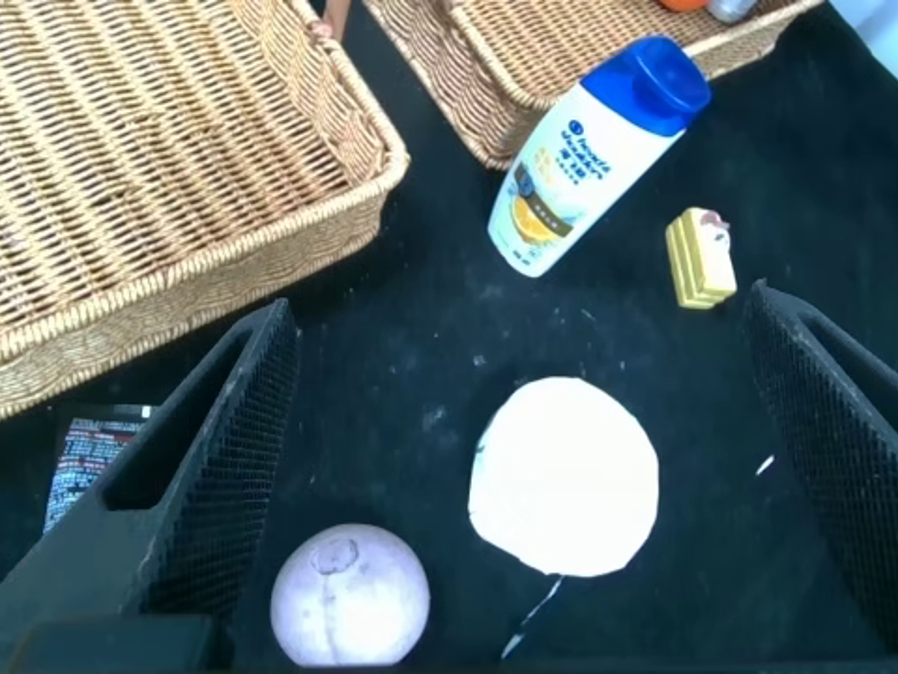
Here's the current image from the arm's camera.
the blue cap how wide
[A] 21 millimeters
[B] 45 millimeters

B

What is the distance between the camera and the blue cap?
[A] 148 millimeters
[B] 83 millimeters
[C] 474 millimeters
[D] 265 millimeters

D

